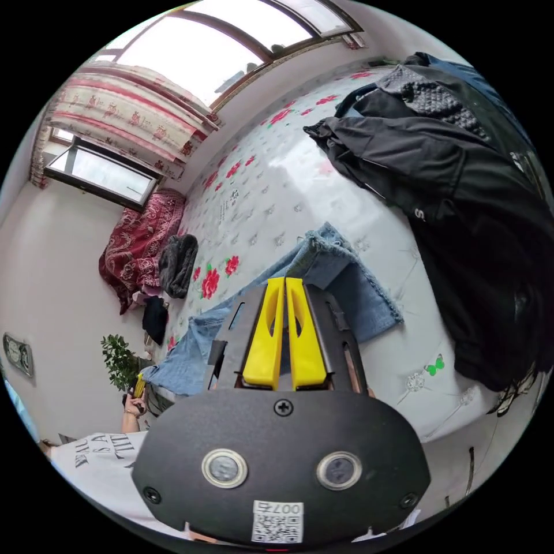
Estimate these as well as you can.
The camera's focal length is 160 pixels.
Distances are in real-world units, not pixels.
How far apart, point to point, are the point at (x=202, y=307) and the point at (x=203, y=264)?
0.275 metres
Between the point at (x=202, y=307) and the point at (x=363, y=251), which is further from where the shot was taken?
The point at (x=202, y=307)
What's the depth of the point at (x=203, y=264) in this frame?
0.917 metres
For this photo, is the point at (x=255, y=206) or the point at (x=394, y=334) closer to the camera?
The point at (x=394, y=334)
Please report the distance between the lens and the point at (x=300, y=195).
0.554 metres
